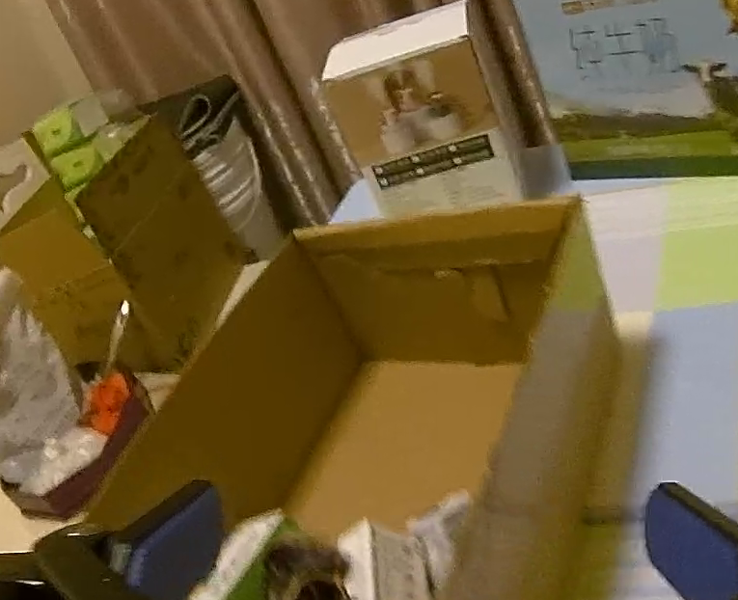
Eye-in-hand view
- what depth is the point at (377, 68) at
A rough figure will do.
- 59 centimeters
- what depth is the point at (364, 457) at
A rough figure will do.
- 50 centimeters
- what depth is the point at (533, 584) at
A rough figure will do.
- 31 centimeters
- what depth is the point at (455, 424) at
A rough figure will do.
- 49 centimeters
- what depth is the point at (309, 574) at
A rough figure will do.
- 33 centimeters
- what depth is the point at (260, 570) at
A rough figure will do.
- 38 centimeters
